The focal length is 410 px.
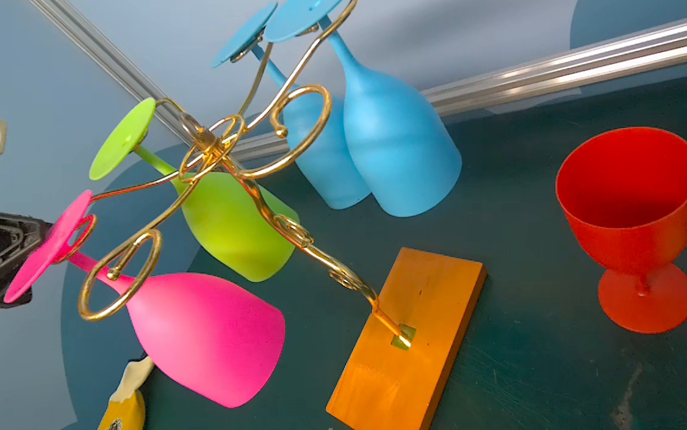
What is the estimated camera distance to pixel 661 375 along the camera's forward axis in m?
0.328

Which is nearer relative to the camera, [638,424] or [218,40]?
[638,424]

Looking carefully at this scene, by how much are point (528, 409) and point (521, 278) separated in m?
0.133

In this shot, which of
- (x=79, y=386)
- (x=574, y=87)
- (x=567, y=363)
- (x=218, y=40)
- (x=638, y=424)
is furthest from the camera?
(x=79, y=386)

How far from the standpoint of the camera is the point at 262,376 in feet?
0.998

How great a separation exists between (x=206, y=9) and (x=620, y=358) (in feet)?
2.364

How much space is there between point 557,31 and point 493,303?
32.0 centimetres

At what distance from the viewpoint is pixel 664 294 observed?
357 millimetres

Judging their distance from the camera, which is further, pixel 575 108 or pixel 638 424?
pixel 575 108

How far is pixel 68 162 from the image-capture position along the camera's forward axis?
822 mm

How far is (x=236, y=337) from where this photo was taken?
11.56 inches

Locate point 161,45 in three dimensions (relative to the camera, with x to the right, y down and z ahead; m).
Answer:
(-0.335, -0.293, 0.802)

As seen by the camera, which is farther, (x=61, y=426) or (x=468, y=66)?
(x=61, y=426)

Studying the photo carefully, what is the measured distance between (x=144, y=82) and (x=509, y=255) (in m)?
0.809

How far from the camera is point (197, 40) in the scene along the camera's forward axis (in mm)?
757

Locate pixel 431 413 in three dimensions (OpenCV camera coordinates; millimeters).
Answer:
(93, 193, 414)

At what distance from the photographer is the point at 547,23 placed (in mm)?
498

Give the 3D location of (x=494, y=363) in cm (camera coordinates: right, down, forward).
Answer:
(15.8, 14.4, 41.2)

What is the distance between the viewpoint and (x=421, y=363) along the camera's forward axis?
44.0cm

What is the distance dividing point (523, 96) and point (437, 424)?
0.403m

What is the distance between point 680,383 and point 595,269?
0.121m

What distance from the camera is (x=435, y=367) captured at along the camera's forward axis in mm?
429

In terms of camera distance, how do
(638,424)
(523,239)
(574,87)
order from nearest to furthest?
(638,424), (523,239), (574,87)
